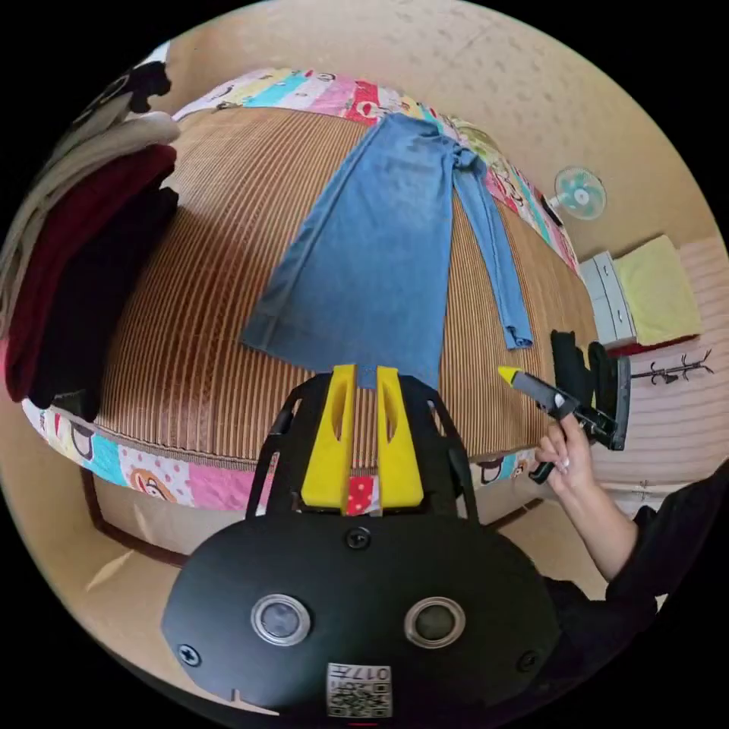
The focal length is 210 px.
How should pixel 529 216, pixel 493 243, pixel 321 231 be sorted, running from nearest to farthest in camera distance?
pixel 321 231
pixel 493 243
pixel 529 216

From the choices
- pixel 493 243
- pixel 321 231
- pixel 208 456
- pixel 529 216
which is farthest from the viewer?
pixel 529 216

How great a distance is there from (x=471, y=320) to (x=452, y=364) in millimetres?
104

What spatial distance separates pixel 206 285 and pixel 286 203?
178 mm

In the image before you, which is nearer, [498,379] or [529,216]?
[498,379]

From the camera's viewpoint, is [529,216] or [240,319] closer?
[240,319]

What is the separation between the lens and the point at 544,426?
0.413 m

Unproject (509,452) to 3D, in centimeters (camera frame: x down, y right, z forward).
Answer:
(15.8, 27.7, 35.1)

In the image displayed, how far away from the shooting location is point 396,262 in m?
0.306

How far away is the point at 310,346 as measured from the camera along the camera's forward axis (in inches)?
9.91

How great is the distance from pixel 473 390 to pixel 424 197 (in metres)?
0.407

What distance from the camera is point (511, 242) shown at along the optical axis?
47.5cm

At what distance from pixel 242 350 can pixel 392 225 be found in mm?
308

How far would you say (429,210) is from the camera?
13.82 inches

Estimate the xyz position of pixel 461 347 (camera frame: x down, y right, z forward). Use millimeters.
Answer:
(-42, 156, 342)

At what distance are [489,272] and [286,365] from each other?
0.450 m

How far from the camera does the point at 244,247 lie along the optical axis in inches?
9.05

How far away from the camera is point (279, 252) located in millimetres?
247

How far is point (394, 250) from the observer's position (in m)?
0.308

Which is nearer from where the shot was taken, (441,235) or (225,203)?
(225,203)

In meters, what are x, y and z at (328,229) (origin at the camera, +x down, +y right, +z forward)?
(-0.212, -0.061, 0.272)

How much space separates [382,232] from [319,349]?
0.222m

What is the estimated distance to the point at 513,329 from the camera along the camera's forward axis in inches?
15.66
